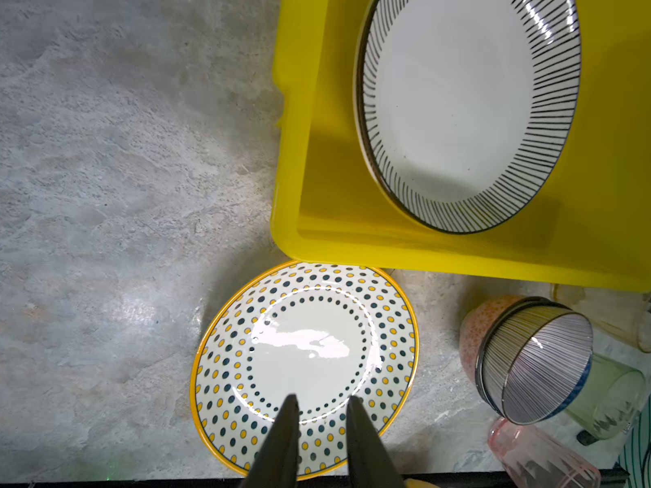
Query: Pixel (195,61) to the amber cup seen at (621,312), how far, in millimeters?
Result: 450 millimeters
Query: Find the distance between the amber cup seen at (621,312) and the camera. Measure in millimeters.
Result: 288 millimeters
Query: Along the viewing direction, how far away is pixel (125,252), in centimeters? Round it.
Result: 20 centimeters
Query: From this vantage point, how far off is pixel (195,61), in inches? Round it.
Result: 8 inches
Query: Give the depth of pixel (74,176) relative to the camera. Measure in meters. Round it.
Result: 0.18 meters
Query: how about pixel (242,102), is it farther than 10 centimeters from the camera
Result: yep
